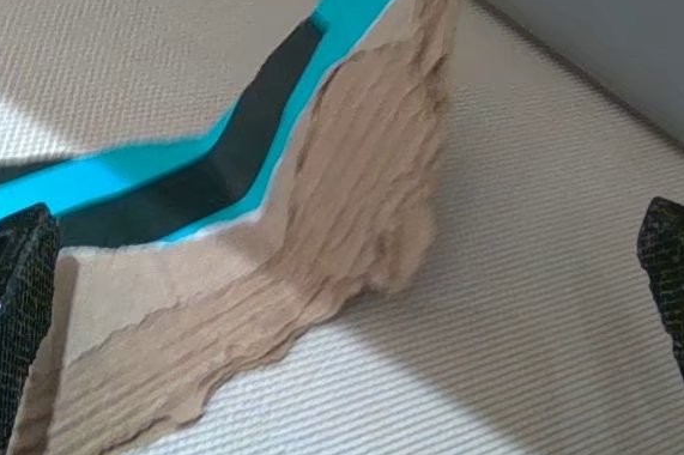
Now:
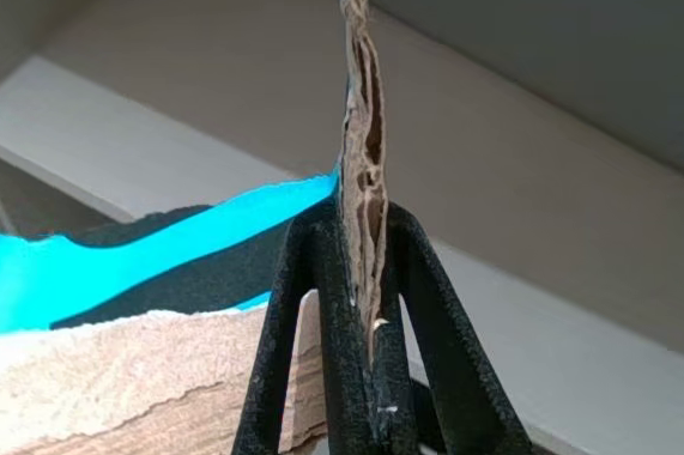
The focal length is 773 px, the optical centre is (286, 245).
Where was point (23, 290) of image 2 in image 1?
moved
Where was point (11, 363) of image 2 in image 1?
moved
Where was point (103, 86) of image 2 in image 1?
out of view
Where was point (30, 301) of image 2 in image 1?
moved
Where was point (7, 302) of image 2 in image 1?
moved
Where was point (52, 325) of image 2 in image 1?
moved
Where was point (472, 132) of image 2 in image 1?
out of view
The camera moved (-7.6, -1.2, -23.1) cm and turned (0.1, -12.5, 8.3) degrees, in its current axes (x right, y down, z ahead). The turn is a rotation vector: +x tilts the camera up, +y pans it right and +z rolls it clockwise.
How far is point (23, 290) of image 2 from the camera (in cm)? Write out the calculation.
In image 1: it moved, so can't triangulate
Estimated depth ≈ 14.9 cm
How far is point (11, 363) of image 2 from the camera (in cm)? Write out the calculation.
In image 1: it moved, so can't triangulate
Estimated depth ≈ 14.0 cm
